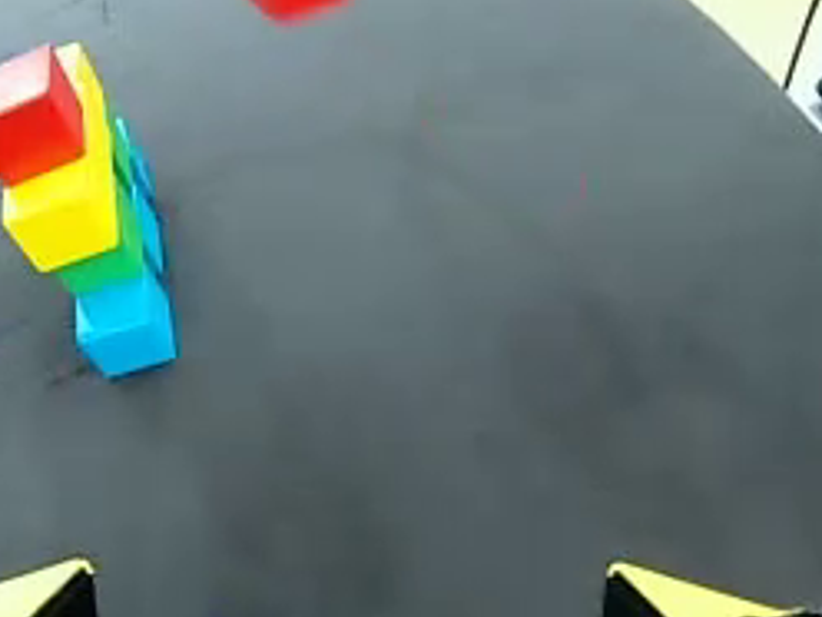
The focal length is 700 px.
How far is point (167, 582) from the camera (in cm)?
22.8
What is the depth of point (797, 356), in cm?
23.9
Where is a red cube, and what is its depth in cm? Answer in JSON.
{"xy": [24, 104], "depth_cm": 18.8}
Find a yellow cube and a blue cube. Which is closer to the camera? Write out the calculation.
Yellow cube: pixel (61, 213), depth: about 20.9 cm
Blue cube: pixel (127, 323), depth: about 25.1 cm
Comparison: 20.9 < 25.1
Closer to the camera: yellow cube
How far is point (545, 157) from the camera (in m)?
0.304
